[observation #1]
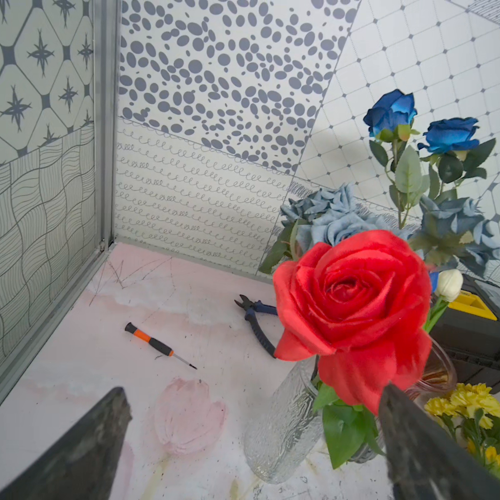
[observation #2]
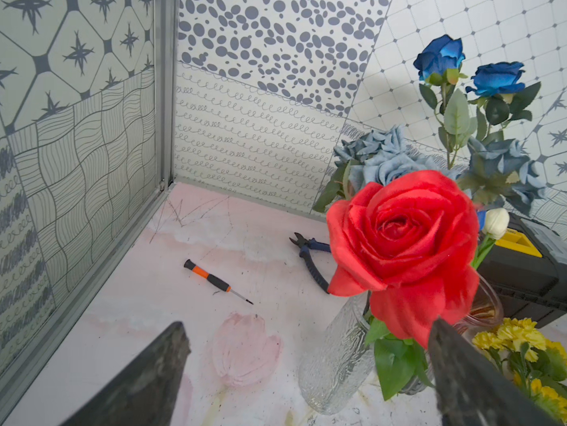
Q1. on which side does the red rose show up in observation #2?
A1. right

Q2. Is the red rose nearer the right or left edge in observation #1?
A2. right

